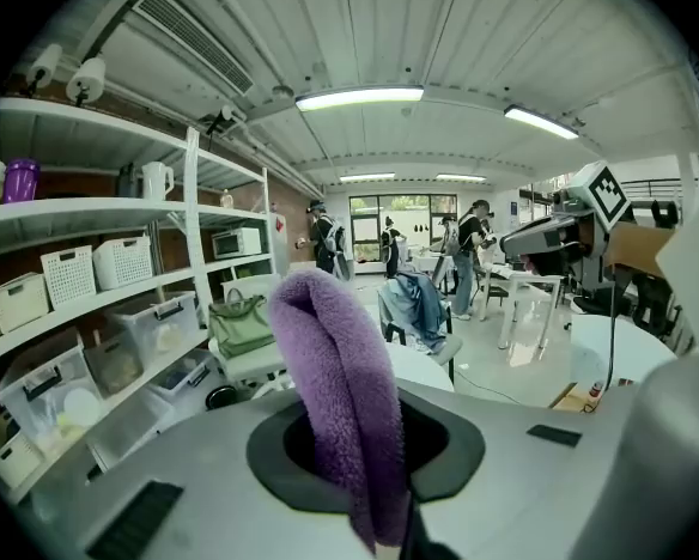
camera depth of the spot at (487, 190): 448 cm.
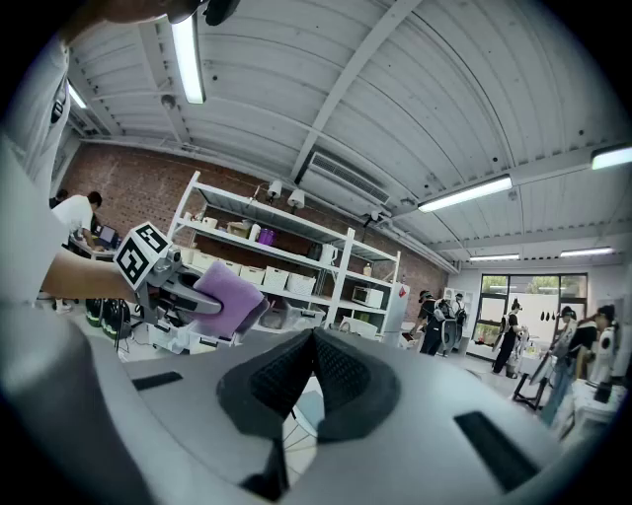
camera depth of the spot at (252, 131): 160 cm.
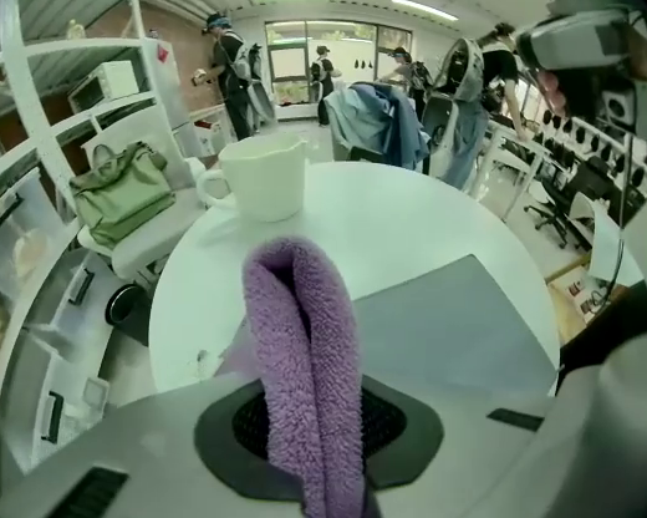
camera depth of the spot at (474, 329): 13 cm.
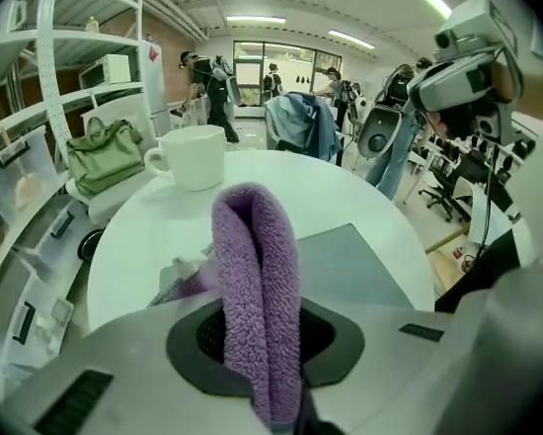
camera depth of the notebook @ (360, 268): 14 cm.
